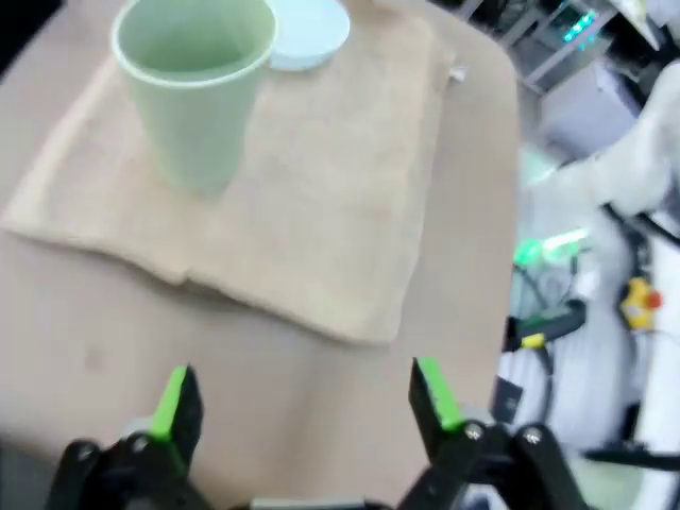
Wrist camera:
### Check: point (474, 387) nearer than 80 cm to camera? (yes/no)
Yes

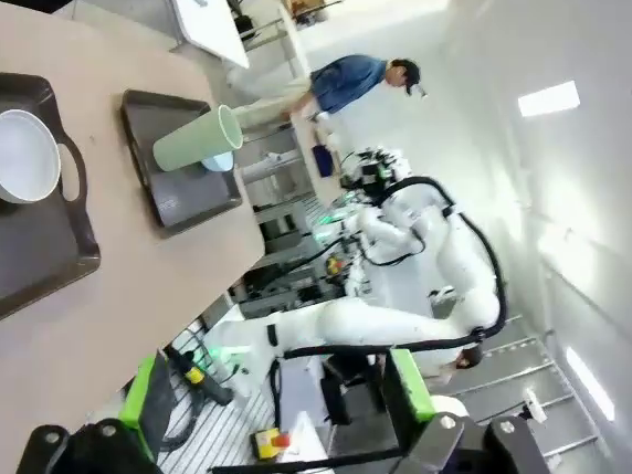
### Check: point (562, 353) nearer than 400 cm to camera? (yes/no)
Yes

